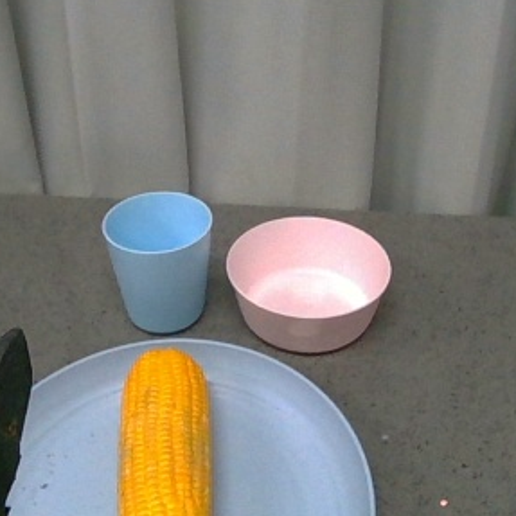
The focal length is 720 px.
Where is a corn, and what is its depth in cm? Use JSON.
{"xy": [166, 471], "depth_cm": 36.9}
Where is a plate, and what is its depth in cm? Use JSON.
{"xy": [286, 502], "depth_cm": 39.9}
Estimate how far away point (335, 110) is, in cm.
62.6
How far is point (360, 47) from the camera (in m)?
0.602
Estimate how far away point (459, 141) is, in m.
0.640
